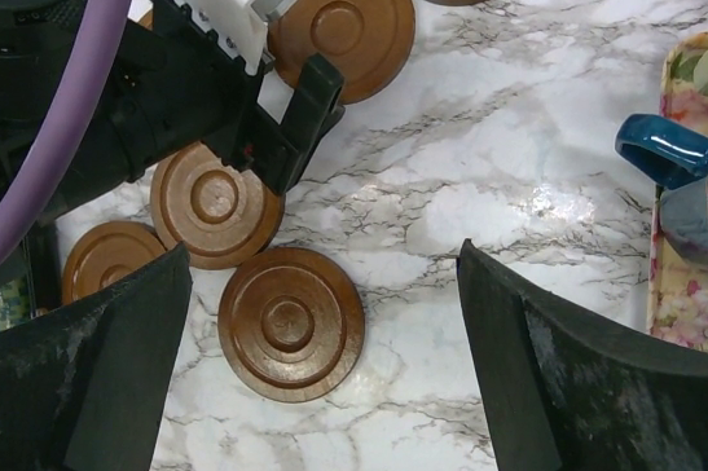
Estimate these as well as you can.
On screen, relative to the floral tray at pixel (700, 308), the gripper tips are higher.
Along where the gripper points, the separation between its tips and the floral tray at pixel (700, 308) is 5.9 centimeters.
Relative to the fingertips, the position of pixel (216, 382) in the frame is lower.
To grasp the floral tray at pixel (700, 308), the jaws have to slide right.
